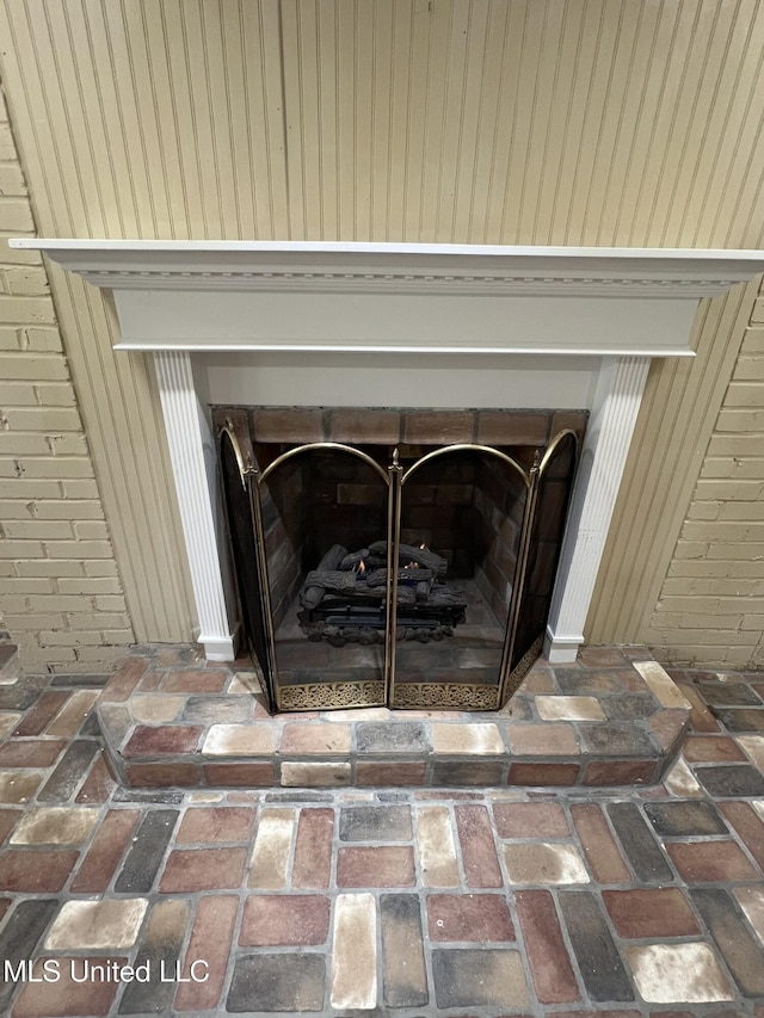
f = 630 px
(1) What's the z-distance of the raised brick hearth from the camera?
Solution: Its depth is about 1.71m.
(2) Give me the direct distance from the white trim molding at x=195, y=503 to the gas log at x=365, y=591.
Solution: About 0.55m.
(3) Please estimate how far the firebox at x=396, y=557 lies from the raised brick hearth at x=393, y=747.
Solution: Around 0.52m.
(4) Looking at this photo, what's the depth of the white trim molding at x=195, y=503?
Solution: Maybe 1.77m.
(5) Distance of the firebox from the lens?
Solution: Roughly 1.68m from the viewpoint.
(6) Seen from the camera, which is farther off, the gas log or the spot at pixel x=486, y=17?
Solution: The gas log is more distant.
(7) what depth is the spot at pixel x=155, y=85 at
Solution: I'd say 1.40m.
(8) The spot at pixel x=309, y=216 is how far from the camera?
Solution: 1.50m.
